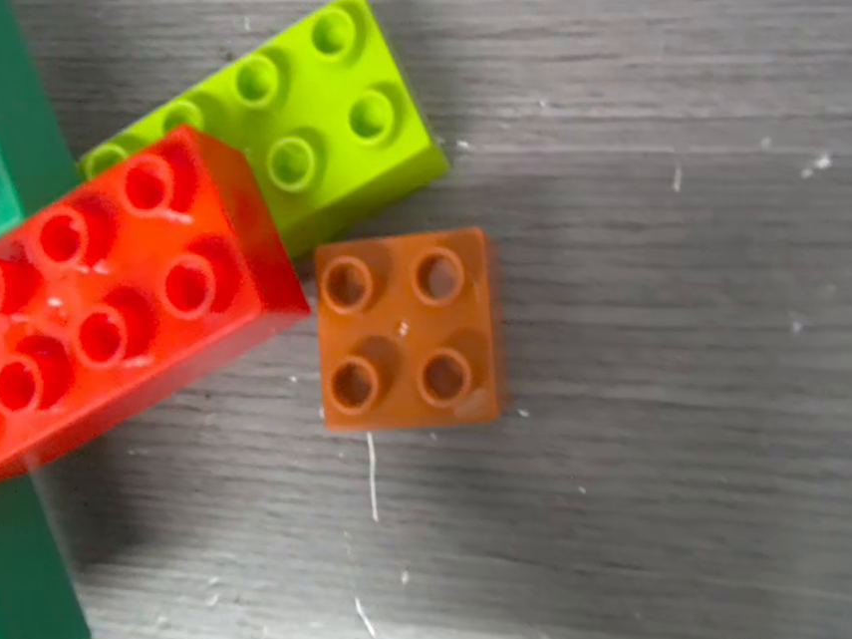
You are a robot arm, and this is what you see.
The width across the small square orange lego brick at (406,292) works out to 3 cm.
